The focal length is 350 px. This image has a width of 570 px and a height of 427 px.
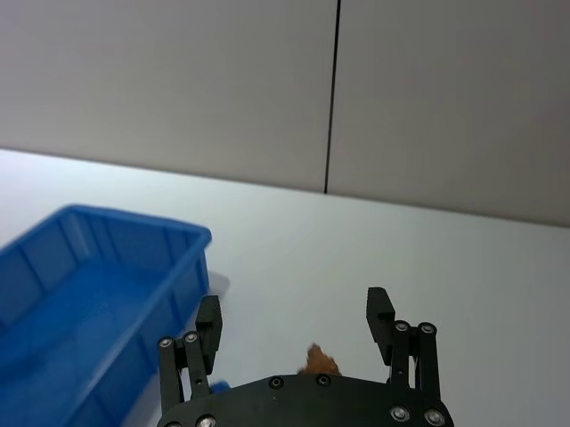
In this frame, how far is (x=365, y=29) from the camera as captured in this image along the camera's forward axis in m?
0.417

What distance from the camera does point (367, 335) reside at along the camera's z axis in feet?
1.076

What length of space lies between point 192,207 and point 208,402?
42.4 centimetres

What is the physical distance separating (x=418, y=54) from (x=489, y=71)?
8.3 cm

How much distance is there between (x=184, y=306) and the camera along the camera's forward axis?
0.326m

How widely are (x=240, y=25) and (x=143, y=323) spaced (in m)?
0.381

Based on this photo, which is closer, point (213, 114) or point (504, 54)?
point (504, 54)

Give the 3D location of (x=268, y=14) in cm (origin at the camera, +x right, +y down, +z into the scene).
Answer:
(-1.9, -24.9, 43.5)

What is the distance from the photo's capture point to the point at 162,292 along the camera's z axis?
27.7 cm

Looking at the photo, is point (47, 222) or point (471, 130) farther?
point (471, 130)

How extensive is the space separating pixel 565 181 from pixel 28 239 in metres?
0.621

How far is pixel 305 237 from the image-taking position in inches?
17.86

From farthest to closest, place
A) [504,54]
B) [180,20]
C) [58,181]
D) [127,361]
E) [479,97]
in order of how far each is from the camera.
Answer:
[58,181] > [180,20] > [479,97] > [504,54] > [127,361]

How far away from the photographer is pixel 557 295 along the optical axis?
0.369m

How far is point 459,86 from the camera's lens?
42.2 cm

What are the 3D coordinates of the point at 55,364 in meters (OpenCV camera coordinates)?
(-0.195, 0.129, 0.298)

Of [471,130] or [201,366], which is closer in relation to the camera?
[201,366]

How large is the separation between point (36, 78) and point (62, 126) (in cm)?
8.2

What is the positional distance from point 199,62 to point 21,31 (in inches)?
11.50

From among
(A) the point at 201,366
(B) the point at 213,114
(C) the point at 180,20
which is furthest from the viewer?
(B) the point at 213,114

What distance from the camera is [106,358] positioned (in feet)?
0.746

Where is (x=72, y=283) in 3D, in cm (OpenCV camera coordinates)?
(-22.7, 7.5, 37.5)

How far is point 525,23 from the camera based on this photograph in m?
0.372
